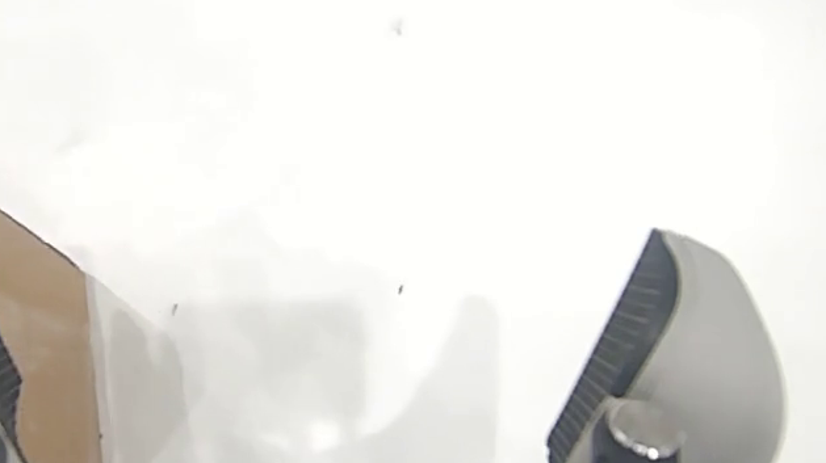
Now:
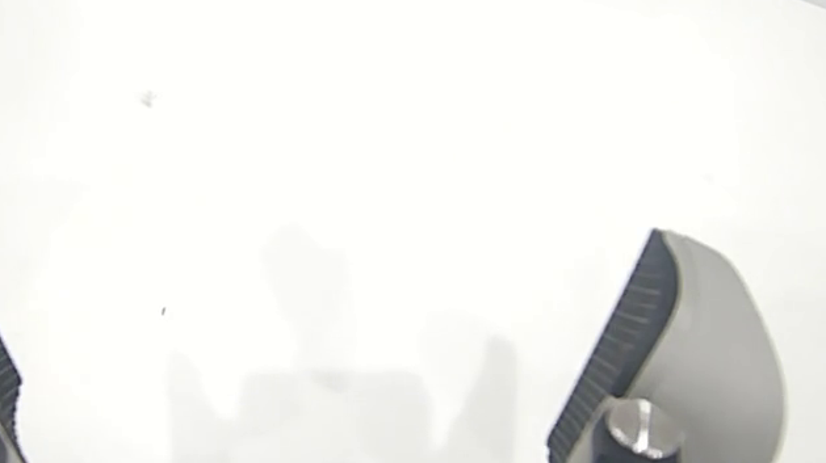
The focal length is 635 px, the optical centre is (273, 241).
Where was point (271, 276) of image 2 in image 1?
[533, 275]
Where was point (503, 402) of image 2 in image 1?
out of view
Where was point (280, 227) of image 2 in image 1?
[549, 220]
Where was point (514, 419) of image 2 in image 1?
out of view
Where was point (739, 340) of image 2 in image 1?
on the gripper
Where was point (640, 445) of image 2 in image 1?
on the gripper
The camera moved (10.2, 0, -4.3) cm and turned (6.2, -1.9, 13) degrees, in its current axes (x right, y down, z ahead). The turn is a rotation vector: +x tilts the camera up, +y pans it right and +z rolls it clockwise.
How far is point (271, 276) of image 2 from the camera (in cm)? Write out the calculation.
Match in image 1: (533, 275)
Lens distortion: small
Corrected for the turn = (533, 275) rotated by (-6.2, 1.9, -13) degrees = (568, 282)
Disparity in x = 568 - 271 = 297 px
Pixels from centre = 568 - 273 = 295 px
Depth = (focal length × move right - pixels from centre × move ahead) / disparity = (635 × 10.2 - 295 × (-4.3)) / 297 = (6477 - (-1268.5)) / 297 = 7745.5 / 297 = 26.1 cm
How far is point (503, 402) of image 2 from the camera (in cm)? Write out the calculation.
Match in image 1: out of view, so can't triangulate
Depth by eye ≈ 22.9 cm
